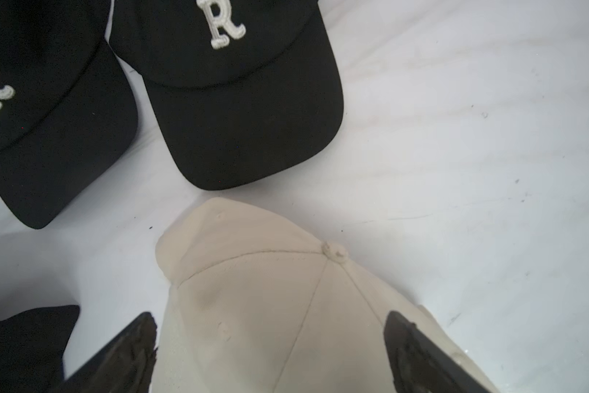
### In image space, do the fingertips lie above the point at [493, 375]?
yes

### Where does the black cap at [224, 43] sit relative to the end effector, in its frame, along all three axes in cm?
left by 3.2, up by 9.5, forward by 13.3

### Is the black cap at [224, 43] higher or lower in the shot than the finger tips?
higher

